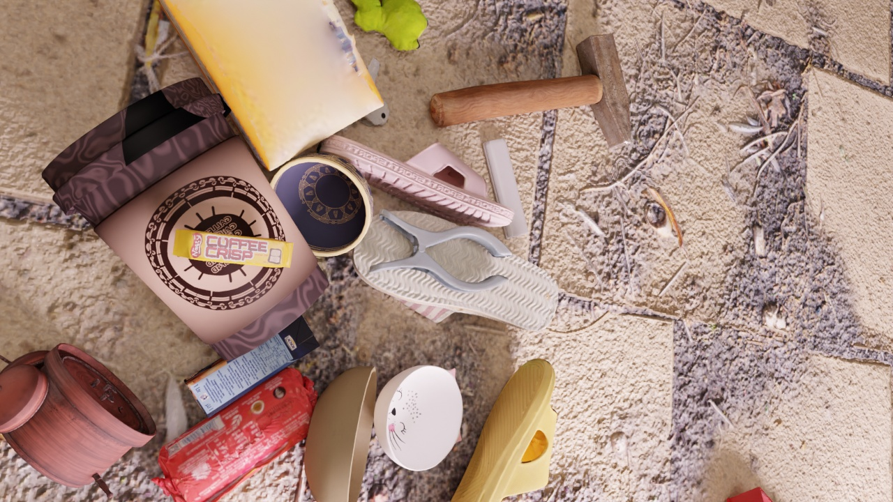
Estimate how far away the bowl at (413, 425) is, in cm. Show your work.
Edge pixels: (417, 365), (417, 471)
Real size parallel to the image plane: about 11.9 cm
Size in pixels = 471 - 365 = 106 px
Focal length: about 640 px
Distance = focal length * real size / size in pixels = 640 * 11.9 / 106 = 71.8 cm
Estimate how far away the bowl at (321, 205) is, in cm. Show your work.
Edge pixels: (297, 157), (354, 247)
Real size parallel to the image plane: about 11.7 cm
Size in pixels = sqrt((354 - 297)^2 + (247 - 157)^2) = 107 px
Distance = focal length * real size / size in pixels = 640 * 11.7 / 107 = 70.0 cm
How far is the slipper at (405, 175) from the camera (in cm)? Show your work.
Edge pixels: (319, 144), (507, 225)
Real size parallel to the image plane: about 23.9 cm
Size in pixels = sqrt((507 - 319)^2 + (225 - 144)^2) = 205 px
Distance = focal length * real size / size in pixels = 640 * 23.9 / 205 = 74.6 cm
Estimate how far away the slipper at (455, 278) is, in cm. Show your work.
Edge pixels: (355, 248), (557, 302)
Real size parallel to the image plane: about 25.3 cm
Size in pixels = sqrt((557 - 355)^2 + (302 - 248)^2) = 209 px
Distance = focal length * real size / size in pixels = 640 * 25.3 / 209 = 77.5 cm
